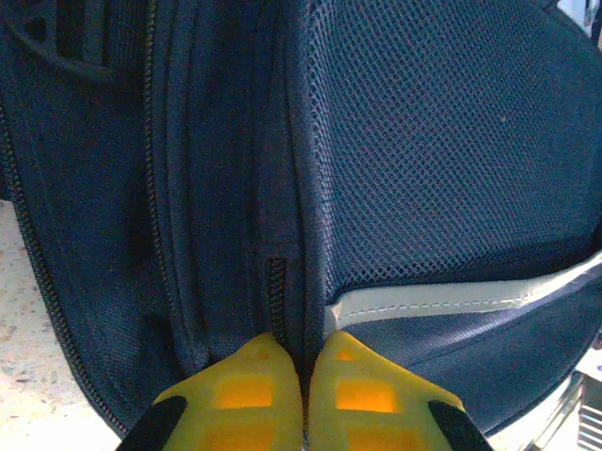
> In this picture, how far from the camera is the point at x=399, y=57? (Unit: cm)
Its depth is about 9.7 cm.
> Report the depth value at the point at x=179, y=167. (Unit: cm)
Looks like 9.8 cm.
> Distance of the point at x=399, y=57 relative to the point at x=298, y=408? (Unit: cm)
I'd say 8.8 cm.
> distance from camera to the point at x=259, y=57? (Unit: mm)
86 mm or so.
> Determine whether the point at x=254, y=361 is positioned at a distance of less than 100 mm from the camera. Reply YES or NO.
YES
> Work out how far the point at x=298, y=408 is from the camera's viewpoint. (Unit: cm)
I'd estimate 6.2 cm.
